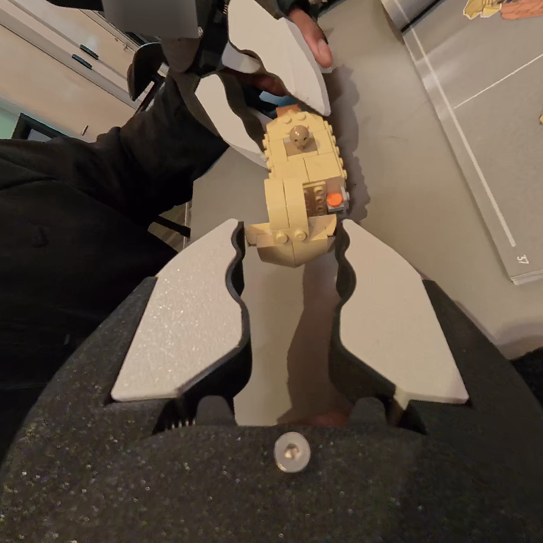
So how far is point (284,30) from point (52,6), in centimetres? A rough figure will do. roughly 409 centimetres
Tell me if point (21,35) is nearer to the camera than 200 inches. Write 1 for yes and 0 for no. 1
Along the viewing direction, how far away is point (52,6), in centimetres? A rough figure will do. roughly 276 centimetres
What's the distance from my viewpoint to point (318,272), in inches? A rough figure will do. roughly 7 inches
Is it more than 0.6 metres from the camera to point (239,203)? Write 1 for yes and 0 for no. 0
